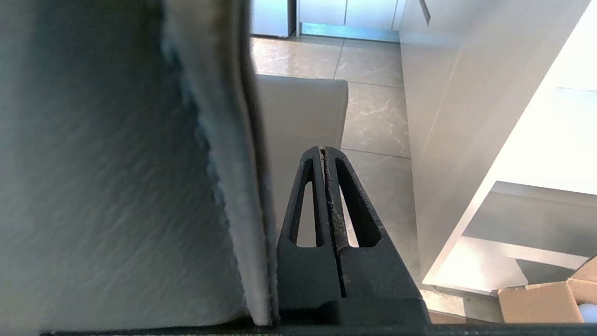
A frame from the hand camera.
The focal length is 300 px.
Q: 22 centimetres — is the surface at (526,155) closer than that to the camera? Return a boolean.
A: false
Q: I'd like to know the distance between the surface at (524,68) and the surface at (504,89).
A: 5.8 centimetres
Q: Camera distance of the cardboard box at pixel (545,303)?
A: 60.3 centimetres
